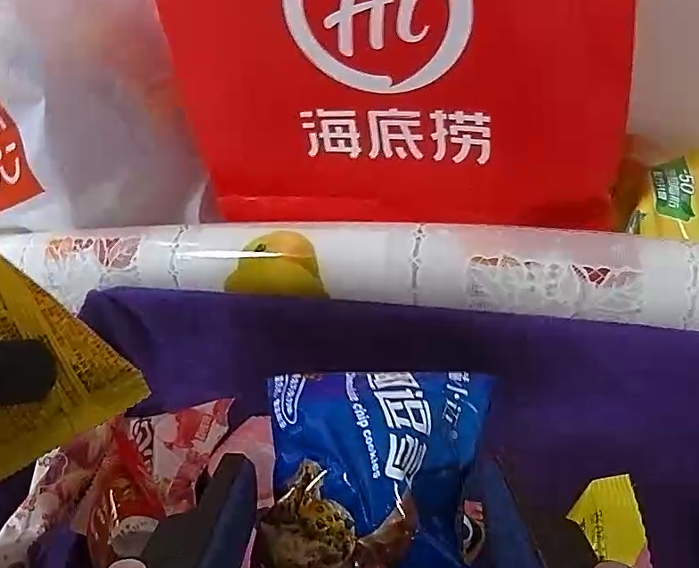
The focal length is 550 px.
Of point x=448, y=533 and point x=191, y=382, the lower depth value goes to point x=448, y=533.
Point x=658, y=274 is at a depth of 21 centimeters.
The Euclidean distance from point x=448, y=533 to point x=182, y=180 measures 29 centimeters.
